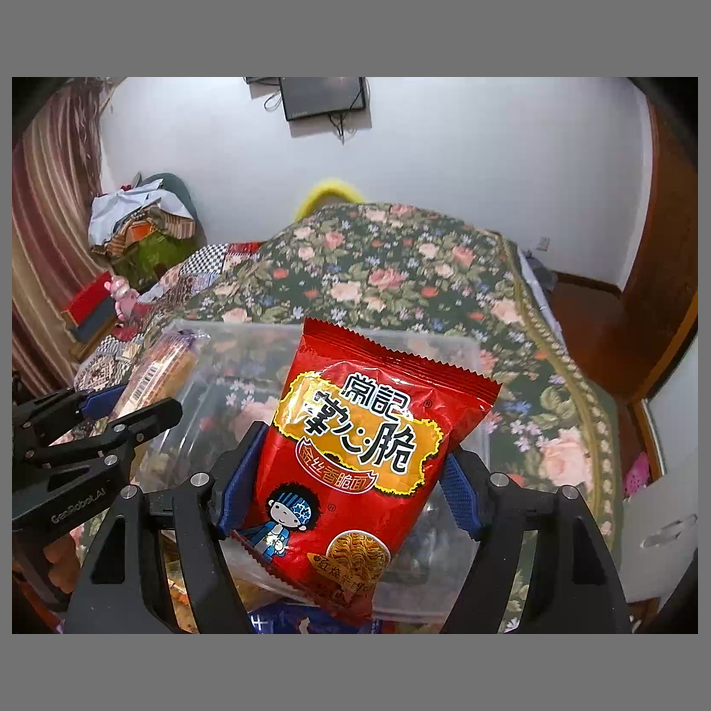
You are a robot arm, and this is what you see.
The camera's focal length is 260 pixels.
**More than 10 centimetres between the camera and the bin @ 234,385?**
yes

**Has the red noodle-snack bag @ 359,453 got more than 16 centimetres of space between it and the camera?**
no

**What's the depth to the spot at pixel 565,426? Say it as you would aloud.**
sixteen centimetres

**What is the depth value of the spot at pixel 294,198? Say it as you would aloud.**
one hundred twenty-four centimetres

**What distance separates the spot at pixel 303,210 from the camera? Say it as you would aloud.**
one hundred twenty-nine centimetres

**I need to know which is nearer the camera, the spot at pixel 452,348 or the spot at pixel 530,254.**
the spot at pixel 452,348

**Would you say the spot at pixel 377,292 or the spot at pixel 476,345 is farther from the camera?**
the spot at pixel 377,292

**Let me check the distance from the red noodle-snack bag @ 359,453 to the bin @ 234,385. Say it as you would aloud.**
nineteen centimetres

